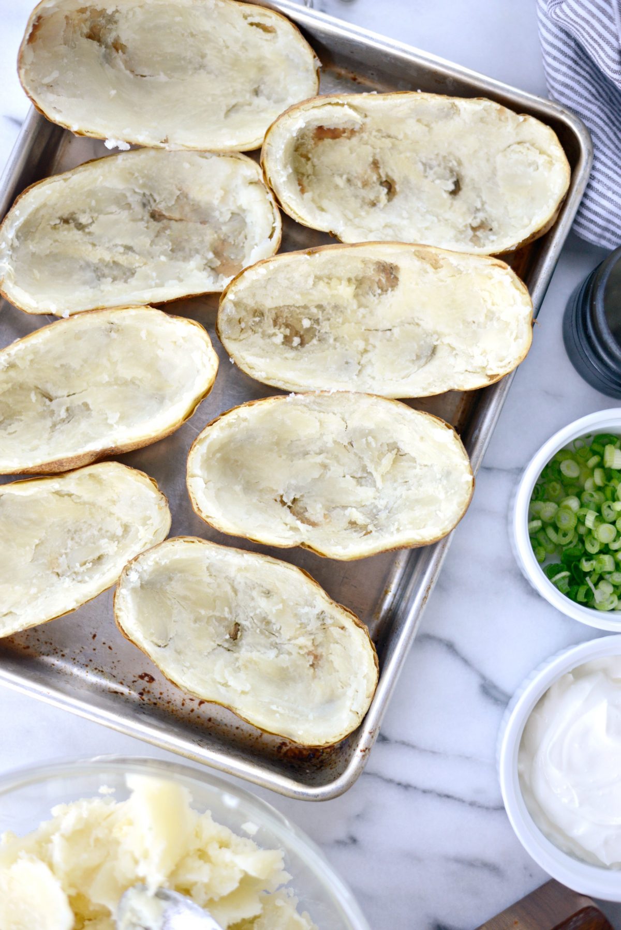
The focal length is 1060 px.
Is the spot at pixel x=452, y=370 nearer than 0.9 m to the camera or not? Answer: yep
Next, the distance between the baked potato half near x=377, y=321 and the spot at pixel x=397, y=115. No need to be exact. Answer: Approximately 0.09 m.
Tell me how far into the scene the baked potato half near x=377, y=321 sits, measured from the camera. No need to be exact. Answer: Estimated at 0.46 m.
